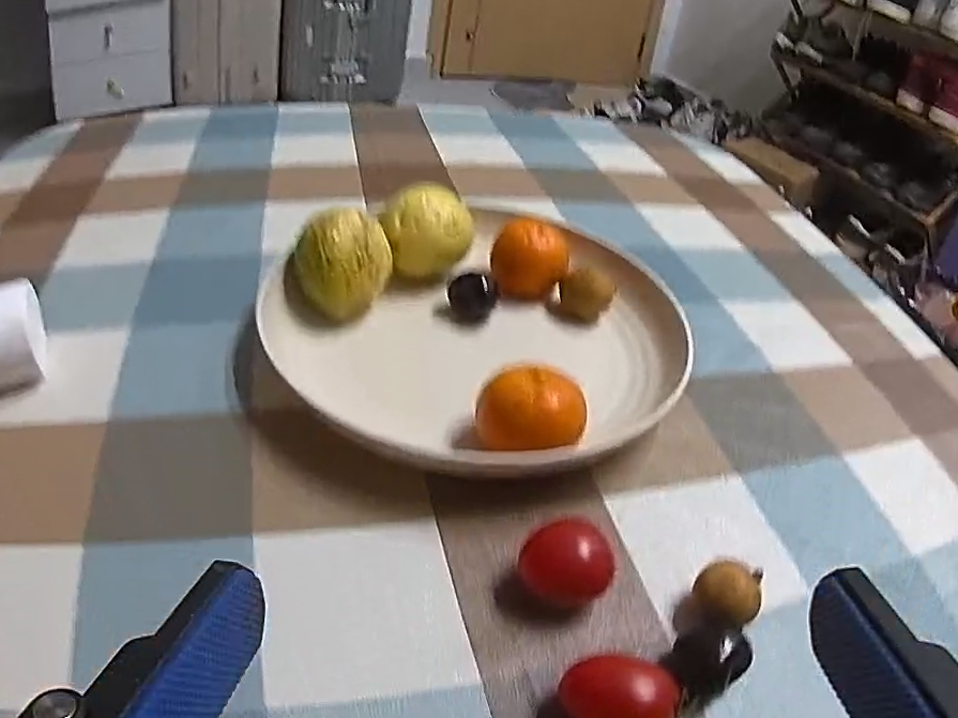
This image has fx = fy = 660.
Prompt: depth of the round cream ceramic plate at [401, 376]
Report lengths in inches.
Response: Roughly 12.7 in

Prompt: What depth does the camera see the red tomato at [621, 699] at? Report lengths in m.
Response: Roughly 0.189 m

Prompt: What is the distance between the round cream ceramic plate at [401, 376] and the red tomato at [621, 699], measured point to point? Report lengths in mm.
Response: Roughly 192 mm

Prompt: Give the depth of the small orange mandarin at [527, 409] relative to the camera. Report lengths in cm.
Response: Roughly 26.8 cm

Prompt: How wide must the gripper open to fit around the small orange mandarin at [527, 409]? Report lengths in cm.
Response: Roughly 4.7 cm

